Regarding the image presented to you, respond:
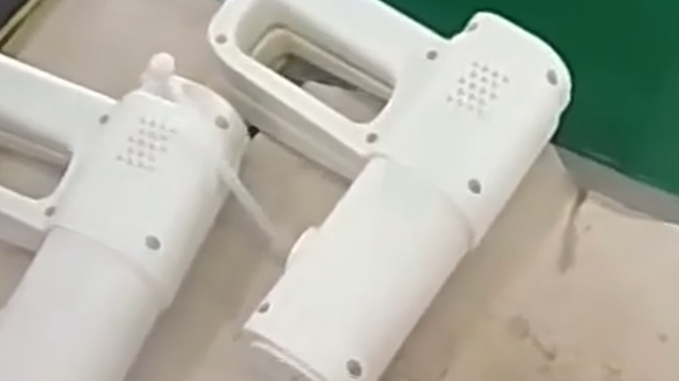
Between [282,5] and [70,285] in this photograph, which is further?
[282,5]

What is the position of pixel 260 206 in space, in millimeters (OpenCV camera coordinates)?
(-42, 8, 562)

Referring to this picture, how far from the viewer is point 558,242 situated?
1.773 feet

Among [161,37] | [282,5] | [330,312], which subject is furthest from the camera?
[161,37]

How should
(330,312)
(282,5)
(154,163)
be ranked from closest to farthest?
(330,312) → (154,163) → (282,5)

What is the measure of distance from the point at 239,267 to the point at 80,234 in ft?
0.29

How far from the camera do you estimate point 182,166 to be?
1.700 feet

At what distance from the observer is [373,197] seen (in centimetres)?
50.7

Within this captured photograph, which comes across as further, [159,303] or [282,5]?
[282,5]

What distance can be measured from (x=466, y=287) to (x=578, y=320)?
5.7 centimetres

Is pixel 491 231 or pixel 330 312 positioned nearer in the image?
pixel 330 312

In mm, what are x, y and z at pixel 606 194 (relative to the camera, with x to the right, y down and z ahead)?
(140, 2, 552)

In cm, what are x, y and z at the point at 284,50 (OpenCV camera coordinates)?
(-3.1, -7.9, 59.7)

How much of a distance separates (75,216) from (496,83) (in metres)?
0.21

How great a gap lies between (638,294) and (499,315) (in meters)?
0.07

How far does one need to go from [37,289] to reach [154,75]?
4.74 inches

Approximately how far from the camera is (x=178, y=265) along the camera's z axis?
51.8 cm

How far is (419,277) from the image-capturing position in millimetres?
491

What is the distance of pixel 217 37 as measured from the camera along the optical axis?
55.9 centimetres

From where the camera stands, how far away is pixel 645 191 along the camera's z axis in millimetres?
553

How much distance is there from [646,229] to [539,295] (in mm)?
68

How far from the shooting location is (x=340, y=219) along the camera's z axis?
0.51 metres

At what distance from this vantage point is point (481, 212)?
514mm
